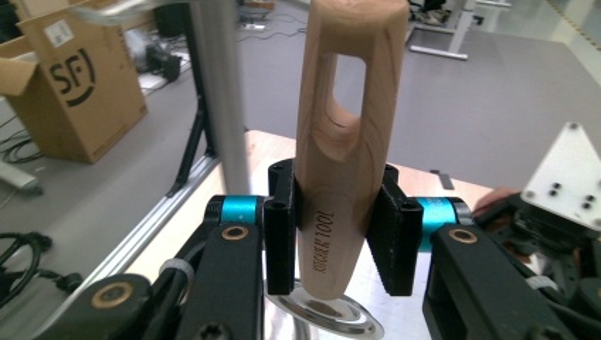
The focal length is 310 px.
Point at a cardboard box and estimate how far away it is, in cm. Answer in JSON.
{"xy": [71, 92], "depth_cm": 131.4}
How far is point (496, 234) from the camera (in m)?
0.287
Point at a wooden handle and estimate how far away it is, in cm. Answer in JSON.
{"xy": [356, 27], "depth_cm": 6.6}
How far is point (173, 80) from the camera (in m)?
2.184
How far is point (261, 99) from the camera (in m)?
2.060
